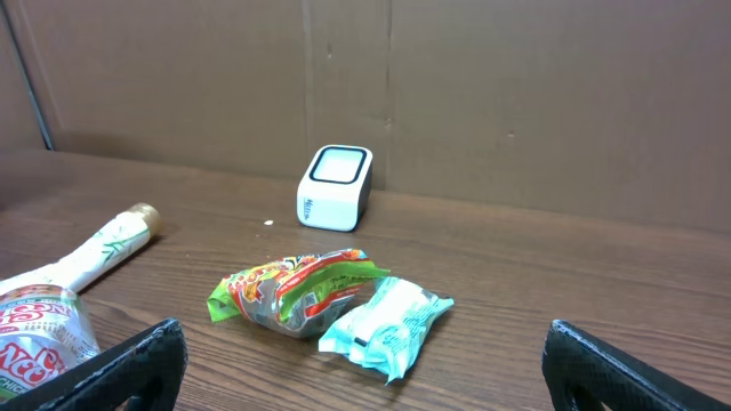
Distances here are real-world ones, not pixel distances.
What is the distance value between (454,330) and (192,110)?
635 mm

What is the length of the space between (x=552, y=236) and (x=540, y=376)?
255 millimetres

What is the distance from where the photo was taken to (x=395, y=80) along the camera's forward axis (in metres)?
0.571

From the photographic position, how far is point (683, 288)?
407 mm

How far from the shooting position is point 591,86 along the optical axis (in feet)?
1.609

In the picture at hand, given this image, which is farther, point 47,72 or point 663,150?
point 47,72

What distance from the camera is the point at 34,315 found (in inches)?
9.84

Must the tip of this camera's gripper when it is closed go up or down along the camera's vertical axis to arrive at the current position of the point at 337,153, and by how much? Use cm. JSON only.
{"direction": "up", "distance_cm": 11.2}

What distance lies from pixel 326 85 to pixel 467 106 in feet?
0.757

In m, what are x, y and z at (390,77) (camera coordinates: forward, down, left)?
(0.572, -0.197, -0.043)

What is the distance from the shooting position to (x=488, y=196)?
60.0 cm

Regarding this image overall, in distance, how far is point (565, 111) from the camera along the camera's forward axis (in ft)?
1.682

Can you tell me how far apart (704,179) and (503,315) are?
0.371 m

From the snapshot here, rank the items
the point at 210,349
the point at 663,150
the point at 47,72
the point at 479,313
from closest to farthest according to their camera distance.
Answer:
the point at 210,349 < the point at 479,313 < the point at 663,150 < the point at 47,72

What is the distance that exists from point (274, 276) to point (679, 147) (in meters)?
0.541

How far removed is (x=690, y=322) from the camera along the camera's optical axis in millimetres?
359

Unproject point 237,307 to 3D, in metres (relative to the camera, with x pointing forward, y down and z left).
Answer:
(0.349, 0.098, 0.118)

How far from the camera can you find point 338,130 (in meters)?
0.637

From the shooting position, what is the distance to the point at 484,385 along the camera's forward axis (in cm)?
29.6

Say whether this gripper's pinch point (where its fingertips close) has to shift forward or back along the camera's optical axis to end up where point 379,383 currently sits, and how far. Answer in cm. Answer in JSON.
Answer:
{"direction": "forward", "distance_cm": 20.3}

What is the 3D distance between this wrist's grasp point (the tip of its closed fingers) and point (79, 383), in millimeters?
58

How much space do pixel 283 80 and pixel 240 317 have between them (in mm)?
421

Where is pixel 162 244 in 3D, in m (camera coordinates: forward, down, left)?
(0.489, 0.054, 0.265)

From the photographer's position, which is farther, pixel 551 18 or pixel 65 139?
pixel 65 139

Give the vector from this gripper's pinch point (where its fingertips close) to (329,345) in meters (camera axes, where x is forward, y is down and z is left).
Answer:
(0.200, 0.078, 0.026)

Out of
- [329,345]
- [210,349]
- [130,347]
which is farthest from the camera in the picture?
[210,349]

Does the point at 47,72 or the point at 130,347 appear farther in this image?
the point at 47,72
